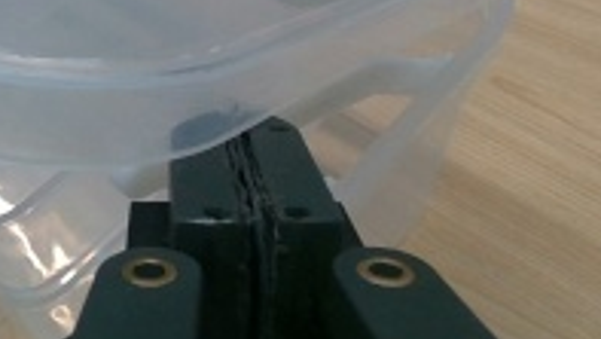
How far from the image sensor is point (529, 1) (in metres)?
0.354

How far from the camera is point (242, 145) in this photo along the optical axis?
11.6 cm

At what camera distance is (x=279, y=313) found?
0.085 metres

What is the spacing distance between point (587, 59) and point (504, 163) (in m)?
0.077

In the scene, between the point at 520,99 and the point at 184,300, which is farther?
the point at 520,99

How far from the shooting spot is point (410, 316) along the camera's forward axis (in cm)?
7.1

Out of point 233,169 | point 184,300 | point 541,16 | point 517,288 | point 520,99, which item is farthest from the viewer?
point 541,16

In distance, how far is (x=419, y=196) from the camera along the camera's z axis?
0.267m

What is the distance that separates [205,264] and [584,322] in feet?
0.667

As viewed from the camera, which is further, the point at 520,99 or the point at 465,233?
the point at 520,99

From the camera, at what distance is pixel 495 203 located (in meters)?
0.280

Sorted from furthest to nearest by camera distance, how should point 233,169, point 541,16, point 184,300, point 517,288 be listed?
point 541,16
point 517,288
point 233,169
point 184,300

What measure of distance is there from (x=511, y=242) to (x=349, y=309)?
0.691ft

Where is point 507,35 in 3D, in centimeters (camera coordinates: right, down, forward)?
(9.7, -6.5, 33.8)

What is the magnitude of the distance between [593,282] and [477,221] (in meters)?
0.043

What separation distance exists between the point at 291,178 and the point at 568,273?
197 millimetres

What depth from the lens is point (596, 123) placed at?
0.307m

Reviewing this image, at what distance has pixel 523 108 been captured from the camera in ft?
1.020

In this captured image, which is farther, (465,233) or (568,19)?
(568,19)

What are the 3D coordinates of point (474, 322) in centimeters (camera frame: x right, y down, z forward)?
(1.7, 1.5, 7.1)

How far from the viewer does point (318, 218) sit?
86mm

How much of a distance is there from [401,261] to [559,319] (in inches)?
7.57

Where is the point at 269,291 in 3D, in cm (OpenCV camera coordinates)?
(-0.4, 1.5, 8.5)
